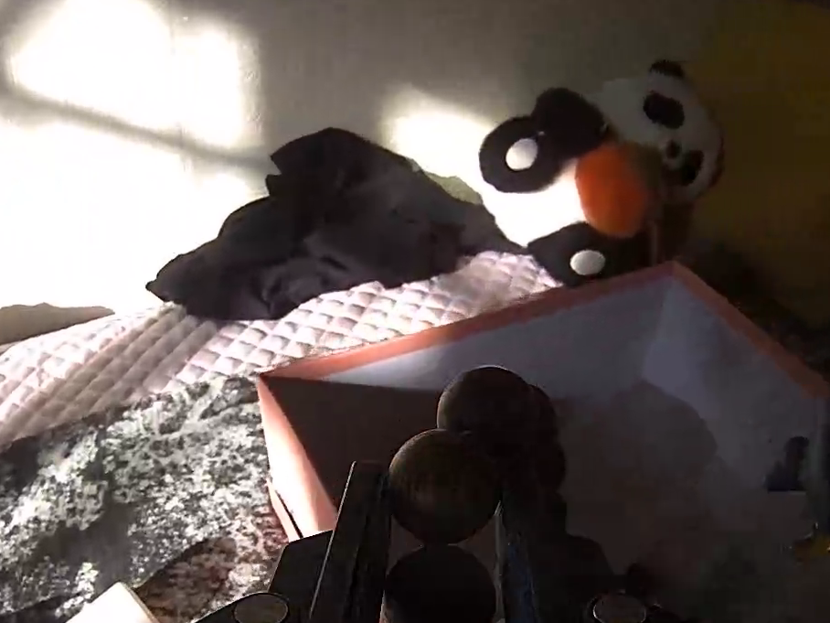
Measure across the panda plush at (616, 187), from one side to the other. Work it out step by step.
Real span ≈ 19.8 cm
Edges: (552, 90), (655, 247)
Span in pixels = sqrt((655 - 552)^2 + (247 - 90)^2) = 188 px
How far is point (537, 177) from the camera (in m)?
0.653
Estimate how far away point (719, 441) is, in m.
0.498
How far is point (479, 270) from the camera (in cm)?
70.1
